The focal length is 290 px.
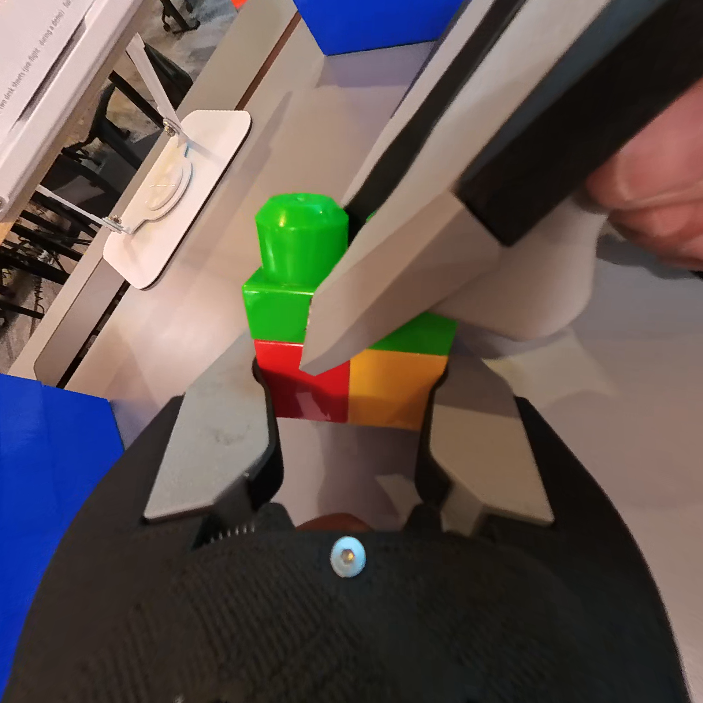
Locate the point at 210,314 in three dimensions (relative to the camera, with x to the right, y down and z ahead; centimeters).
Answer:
(-12.1, -3.2, 25.3)

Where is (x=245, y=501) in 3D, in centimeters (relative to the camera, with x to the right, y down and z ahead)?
(-2.4, 3.4, 6.7)

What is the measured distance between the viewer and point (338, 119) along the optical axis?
0.250 metres

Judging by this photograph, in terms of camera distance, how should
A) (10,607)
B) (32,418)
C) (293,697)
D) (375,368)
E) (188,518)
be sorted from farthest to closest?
(32,418)
(10,607)
(375,368)
(188,518)
(293,697)

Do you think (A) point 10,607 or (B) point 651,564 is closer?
(B) point 651,564

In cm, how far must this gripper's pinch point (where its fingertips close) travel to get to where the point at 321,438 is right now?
7.0

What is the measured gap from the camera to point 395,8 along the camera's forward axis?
21.6 cm

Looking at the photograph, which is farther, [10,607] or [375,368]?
[10,607]

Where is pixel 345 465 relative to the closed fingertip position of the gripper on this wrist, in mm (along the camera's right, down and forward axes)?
(-3, 77, 8)

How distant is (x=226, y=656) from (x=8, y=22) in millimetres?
339

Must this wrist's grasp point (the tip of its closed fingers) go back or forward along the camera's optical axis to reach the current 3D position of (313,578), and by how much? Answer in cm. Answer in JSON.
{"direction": "back", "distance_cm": 10.5}

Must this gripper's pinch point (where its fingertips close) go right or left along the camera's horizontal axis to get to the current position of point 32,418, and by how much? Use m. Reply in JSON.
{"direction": "left", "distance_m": 0.228}

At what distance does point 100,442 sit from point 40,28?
282mm

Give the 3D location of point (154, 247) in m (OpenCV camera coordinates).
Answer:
(-0.217, -0.115, 0.326)

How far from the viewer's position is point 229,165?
31.1cm

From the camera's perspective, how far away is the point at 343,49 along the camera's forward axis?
269 mm

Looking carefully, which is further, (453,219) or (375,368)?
(375,368)

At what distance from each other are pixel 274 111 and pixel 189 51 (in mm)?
4037

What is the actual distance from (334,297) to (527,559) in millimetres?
64

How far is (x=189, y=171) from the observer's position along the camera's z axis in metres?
0.333

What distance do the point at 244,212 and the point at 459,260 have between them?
27.5 cm

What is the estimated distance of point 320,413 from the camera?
11.2 centimetres

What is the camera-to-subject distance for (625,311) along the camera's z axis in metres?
0.124

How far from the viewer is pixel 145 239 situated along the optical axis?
1.126ft

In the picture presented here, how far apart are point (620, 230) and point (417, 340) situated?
72 millimetres

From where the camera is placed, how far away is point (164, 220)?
33.4 cm

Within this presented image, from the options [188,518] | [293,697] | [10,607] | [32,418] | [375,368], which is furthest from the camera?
[32,418]
